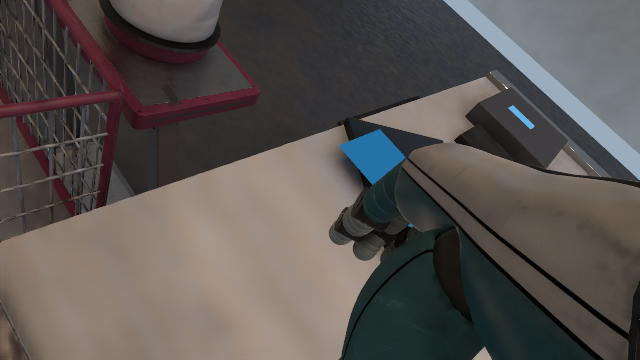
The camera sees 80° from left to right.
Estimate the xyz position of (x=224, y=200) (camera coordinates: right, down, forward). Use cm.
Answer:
(-11.9, 2.6, 47.9)

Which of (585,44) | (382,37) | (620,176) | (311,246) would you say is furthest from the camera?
(585,44)

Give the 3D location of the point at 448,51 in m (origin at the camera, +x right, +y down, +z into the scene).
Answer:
(1.315, -1.315, 3.939)

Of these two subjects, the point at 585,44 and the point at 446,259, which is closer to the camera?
the point at 446,259

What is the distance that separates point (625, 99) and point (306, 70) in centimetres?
475.6

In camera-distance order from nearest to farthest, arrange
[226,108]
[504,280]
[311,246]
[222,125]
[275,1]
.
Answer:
[504,280], [311,246], [226,108], [222,125], [275,1]

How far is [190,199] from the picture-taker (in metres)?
0.457

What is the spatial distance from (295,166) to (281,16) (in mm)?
2422

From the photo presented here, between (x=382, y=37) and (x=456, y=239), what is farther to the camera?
(x=382, y=37)

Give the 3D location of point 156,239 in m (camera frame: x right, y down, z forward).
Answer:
(-0.174, 0.063, 0.408)

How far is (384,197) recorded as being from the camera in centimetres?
15.6

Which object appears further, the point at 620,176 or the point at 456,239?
the point at 620,176

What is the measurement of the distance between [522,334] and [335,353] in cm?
40.2

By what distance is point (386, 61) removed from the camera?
10.094 feet

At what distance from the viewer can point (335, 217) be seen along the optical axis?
1.808 ft

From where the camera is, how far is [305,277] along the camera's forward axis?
46.7cm

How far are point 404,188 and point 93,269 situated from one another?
34.9 cm

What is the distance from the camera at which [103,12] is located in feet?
1.913

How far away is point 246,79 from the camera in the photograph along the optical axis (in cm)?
64.9

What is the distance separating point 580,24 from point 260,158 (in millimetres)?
5997

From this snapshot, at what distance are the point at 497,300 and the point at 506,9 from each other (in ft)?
21.372

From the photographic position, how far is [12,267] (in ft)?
1.094

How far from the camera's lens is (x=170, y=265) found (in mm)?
399
